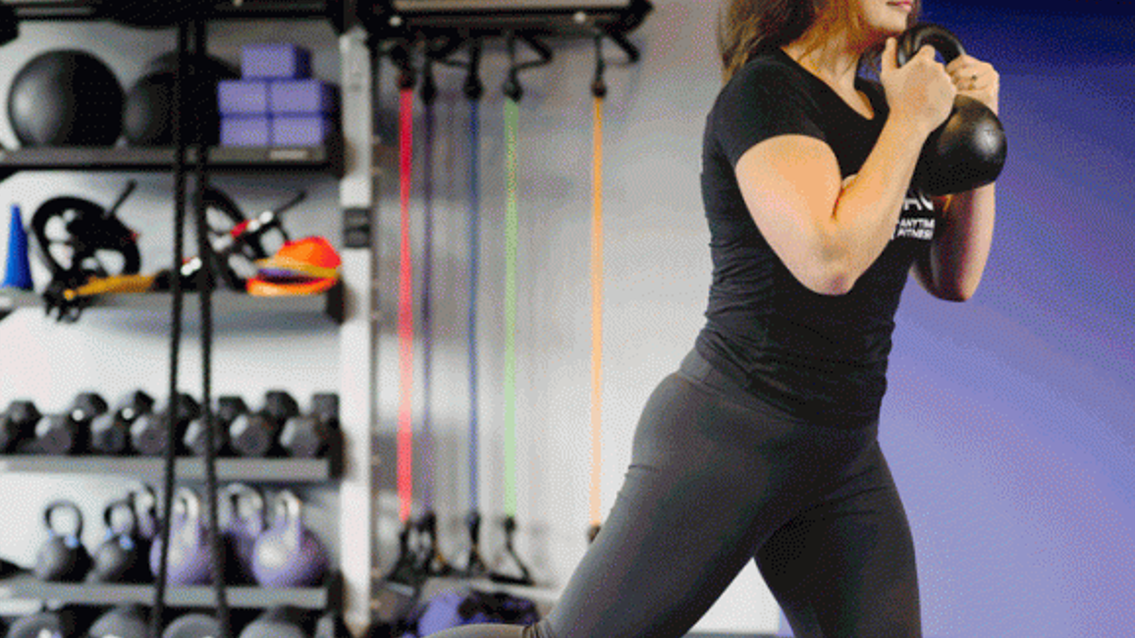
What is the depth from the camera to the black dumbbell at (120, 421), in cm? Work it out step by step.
Edge pixels: (138, 389), (105, 454)
Physical size across the line of sight: about 22.3 cm
Size in the image = sqrt((138 - 105)^2 + (454 - 389)^2) = 73 px
Focal length: about 1680 px
Distance = focal length * physical size / size in the image = 1680 * 22.3 / 73 = 513.2 cm
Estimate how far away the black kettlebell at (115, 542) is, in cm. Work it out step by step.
Edge pixels: (123, 496), (114, 583)
Physical size across the line of sight: about 26.1 cm
Size in the image = sqrt((123 - 114)^2 + (583 - 496)^2) = 87 px
Distance = focal length * physical size / size in the image = 1680 * 26.1 / 87 = 504.0 cm
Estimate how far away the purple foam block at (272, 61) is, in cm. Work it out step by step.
Edge pixels: (241, 61), (311, 61)
Physical size across the line of sight: about 20.8 cm
Size in the image = 311 - 241 = 70 px
Distance = focal length * physical size / size in the image = 1680 * 20.8 / 70 = 499.2 cm
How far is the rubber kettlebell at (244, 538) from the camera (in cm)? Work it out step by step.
Edge pixels: (243, 484), (243, 577)
Physical size across the line of sight: about 28.8 cm
Size in the image = 577 - 484 = 93 px
Distance = focal length * physical size / size in the image = 1680 * 28.8 / 93 = 520.3 cm
